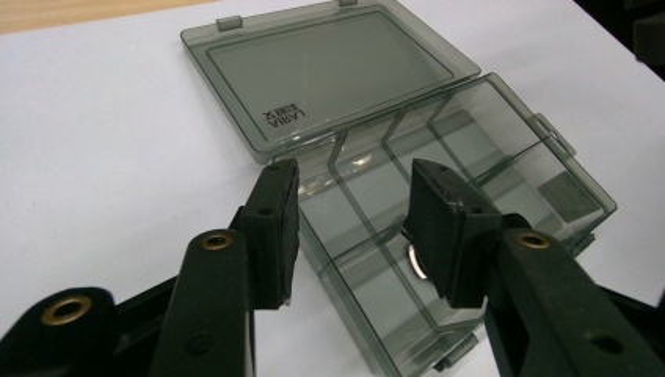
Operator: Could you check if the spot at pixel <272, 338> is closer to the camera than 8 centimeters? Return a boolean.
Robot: false
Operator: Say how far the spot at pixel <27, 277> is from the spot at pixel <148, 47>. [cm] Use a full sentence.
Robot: The spot at pixel <148, 47> lies at a distance from the spot at pixel <27, 277> of about 17.1 centimeters.
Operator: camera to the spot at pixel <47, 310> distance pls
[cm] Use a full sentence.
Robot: Looking through the camera, the spot at pixel <47, 310> is about 5.8 centimeters away.
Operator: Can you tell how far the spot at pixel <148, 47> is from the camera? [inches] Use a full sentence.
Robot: Measured from the camera, the spot at pixel <148, 47> is 9.9 inches away.
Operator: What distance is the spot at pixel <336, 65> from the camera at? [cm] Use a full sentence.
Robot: The distance between the lens and the spot at pixel <336, 65> is 28.4 centimeters.
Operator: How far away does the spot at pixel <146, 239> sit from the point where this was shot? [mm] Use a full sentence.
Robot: In this image, the depth of the spot at pixel <146, 239> is roughly 192 millimeters.
